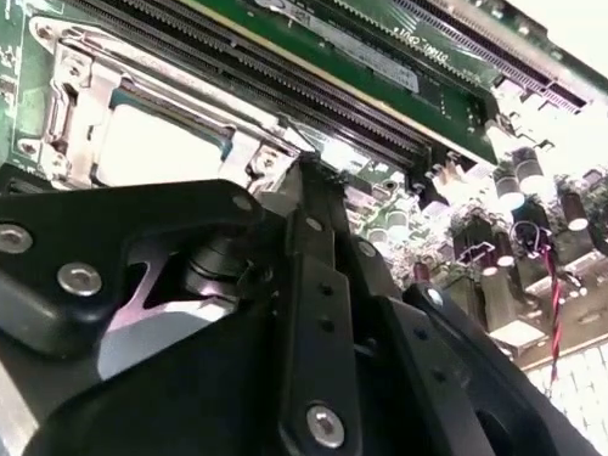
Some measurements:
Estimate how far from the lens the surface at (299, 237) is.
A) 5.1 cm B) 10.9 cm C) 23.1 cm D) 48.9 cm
B
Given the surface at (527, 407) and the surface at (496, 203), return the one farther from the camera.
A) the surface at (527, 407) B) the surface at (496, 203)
B
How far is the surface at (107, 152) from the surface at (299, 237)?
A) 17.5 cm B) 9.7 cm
B
